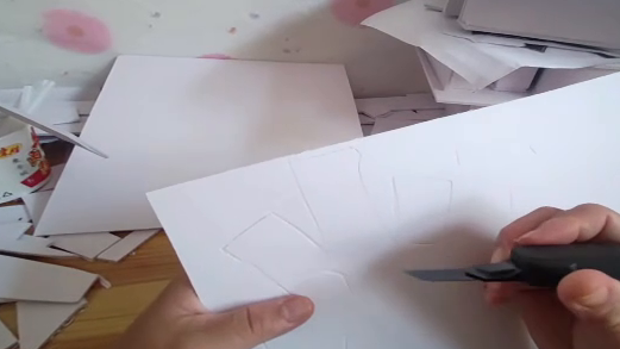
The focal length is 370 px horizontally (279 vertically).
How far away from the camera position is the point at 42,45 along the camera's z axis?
1.786ft

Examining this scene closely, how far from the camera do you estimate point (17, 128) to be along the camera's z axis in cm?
42.4

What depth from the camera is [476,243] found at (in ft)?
0.681

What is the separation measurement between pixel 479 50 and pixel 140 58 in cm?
46.8

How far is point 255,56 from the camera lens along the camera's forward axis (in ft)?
1.864

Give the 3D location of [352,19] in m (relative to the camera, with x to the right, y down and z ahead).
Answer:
(0.065, -0.305, 0.522)

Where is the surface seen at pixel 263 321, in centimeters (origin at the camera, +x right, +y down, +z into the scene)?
(-1.8, 8.6, 18.1)

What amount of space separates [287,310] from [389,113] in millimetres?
461

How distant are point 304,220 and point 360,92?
475 mm

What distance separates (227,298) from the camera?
19.7cm

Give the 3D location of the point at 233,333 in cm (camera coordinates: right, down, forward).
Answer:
(-3.0, 8.9, 17.8)

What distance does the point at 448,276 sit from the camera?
0.507ft

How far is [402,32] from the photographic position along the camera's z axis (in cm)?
38.1

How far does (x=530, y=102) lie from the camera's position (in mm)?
207

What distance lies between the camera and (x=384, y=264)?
0.666 feet
